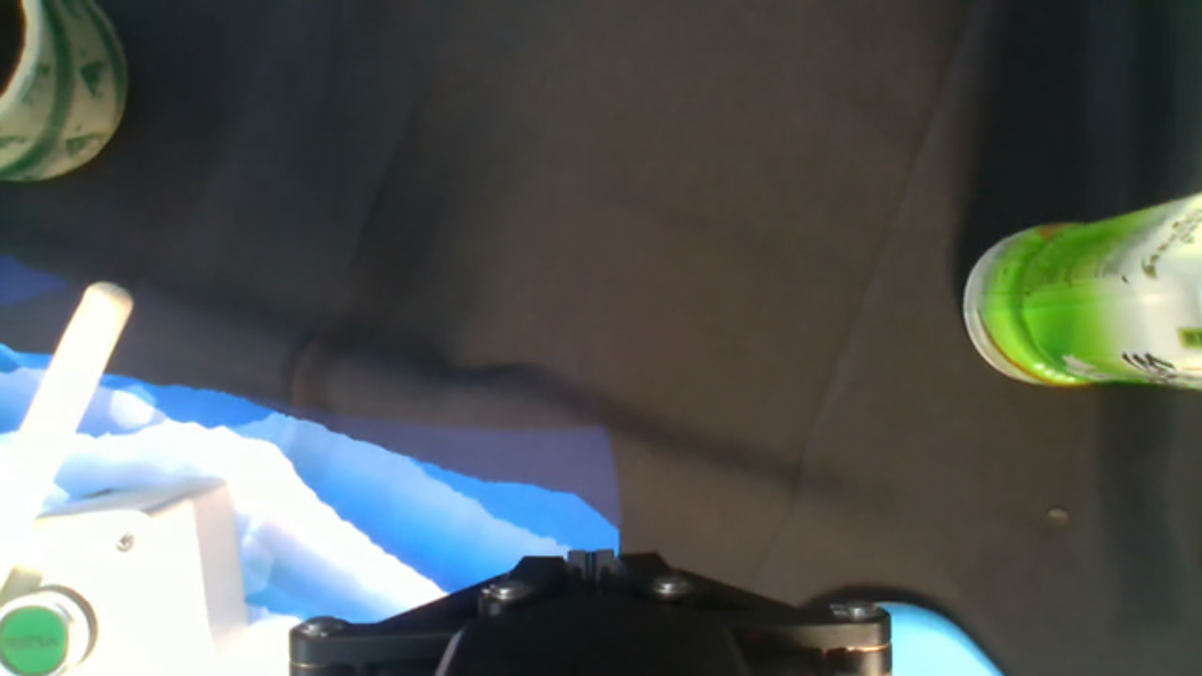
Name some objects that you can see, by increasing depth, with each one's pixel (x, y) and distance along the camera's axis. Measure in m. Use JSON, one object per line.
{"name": "green and white can", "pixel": [1112, 299], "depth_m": 0.268}
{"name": "white stick", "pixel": [29, 466], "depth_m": 0.271}
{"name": "green patterned ceramic cup", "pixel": [62, 98], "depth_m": 0.320}

